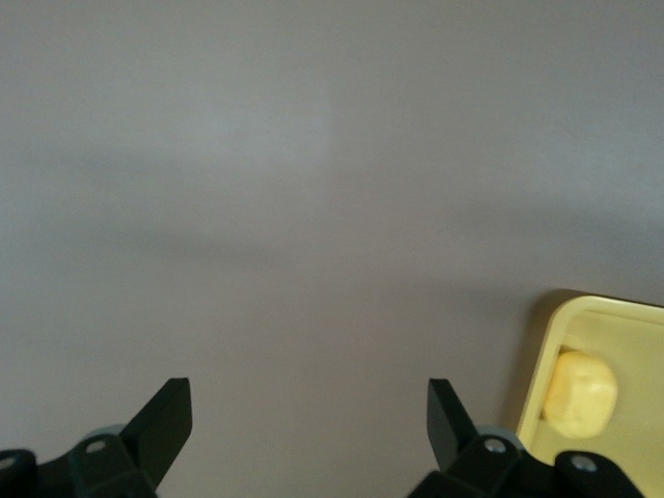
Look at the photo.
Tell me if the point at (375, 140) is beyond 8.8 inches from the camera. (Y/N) Y.
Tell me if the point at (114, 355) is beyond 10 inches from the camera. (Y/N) Y.
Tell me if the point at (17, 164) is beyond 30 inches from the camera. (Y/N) N.
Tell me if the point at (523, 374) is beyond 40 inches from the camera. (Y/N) N.
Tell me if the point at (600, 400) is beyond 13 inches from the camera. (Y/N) Y.
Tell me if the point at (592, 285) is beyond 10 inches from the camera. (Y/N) Y.
